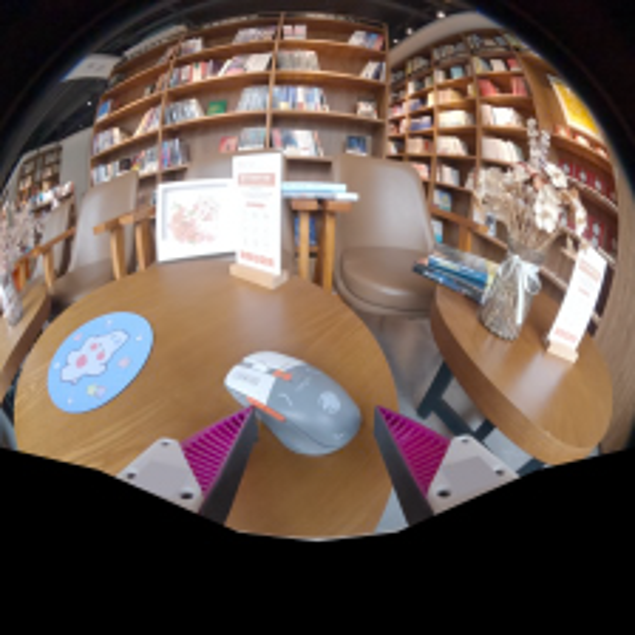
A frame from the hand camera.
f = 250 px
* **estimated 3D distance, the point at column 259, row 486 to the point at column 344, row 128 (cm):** 222.4
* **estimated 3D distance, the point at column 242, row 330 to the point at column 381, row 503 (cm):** 24.6
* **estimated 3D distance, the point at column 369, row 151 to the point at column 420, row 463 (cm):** 221.9
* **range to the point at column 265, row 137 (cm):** 139.4
